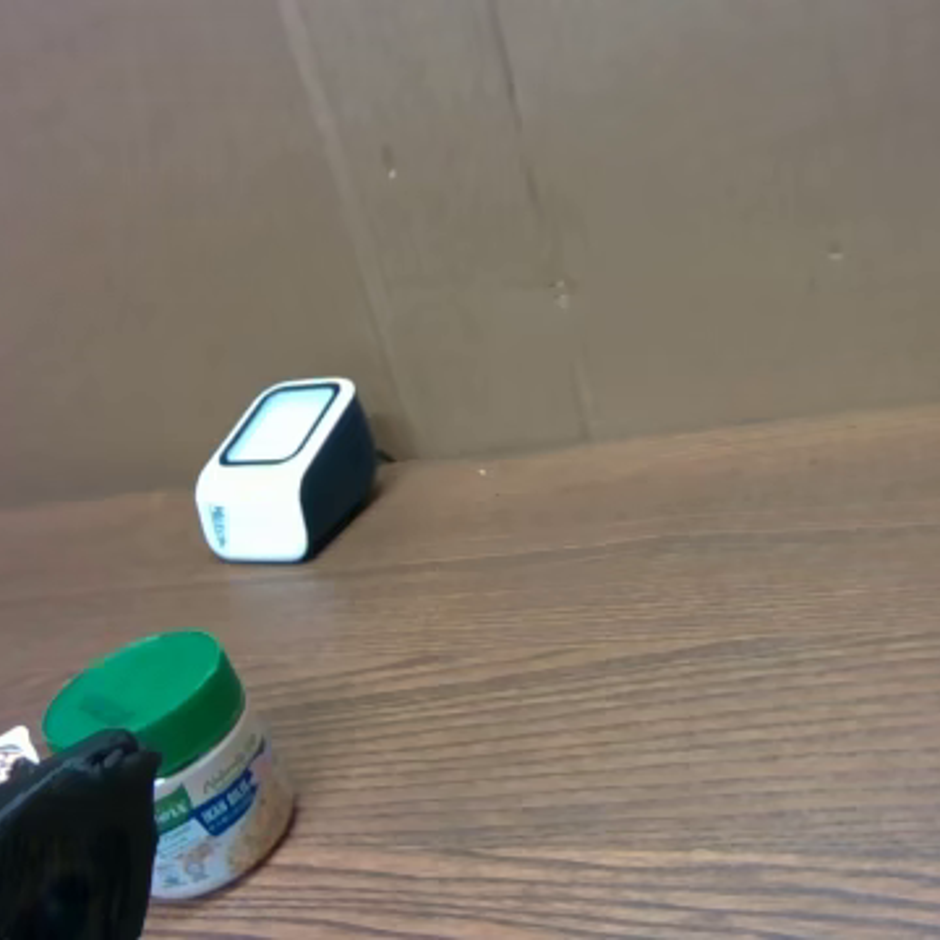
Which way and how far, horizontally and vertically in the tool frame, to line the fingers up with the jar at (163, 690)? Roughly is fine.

Left by 16 cm and down by 13 cm

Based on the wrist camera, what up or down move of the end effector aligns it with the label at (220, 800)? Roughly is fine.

Down by 18 cm

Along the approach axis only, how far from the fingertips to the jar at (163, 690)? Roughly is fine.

18 cm

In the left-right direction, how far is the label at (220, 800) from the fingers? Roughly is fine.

Left by 14 cm

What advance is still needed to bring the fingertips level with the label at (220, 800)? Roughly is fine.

16 cm

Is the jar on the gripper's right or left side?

Left

